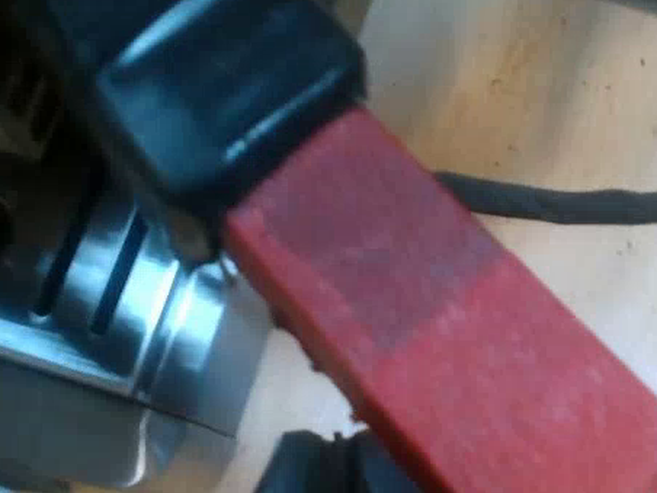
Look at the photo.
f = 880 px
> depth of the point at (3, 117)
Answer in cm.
23.6 cm
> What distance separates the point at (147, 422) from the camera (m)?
0.218 m
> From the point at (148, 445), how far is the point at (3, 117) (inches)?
3.8 in
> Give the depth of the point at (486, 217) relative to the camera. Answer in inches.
11.5 in
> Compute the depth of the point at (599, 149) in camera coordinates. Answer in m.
0.299 m
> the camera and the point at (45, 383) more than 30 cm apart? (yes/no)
No
